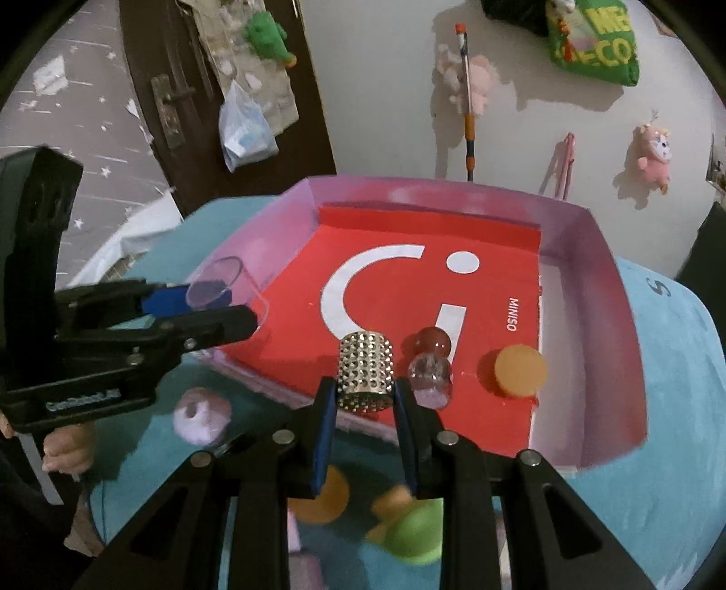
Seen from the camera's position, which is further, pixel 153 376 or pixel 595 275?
pixel 595 275

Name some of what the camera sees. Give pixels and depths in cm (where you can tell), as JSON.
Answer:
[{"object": "clear faceted ball", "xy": [429, 379]}, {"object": "orange disc", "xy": [520, 370], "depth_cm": 15.4}, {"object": "studded gold cylinder", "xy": [366, 372], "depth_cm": 11.5}, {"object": "red ball", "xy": [434, 341], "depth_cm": 17.4}]

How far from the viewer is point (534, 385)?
145 mm

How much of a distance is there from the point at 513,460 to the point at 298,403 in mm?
112

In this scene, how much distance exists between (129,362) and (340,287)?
0.199 metres

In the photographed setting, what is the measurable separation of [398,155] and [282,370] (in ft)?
3.790

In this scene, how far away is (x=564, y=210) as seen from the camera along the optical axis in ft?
0.653

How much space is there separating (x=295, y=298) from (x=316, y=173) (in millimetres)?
1125

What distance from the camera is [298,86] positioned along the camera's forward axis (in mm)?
848

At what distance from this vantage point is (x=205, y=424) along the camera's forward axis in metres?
0.160

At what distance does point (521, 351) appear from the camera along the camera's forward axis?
16.1cm

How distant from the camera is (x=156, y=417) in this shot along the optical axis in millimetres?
189

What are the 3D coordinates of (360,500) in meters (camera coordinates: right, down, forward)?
(-0.002, 0.108, 0.137)

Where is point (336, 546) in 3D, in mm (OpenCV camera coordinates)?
(-16, 133, 118)

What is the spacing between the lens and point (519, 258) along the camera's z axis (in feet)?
0.777

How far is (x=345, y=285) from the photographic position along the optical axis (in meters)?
0.258

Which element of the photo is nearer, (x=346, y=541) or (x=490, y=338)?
(x=346, y=541)

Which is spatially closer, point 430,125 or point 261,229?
point 261,229
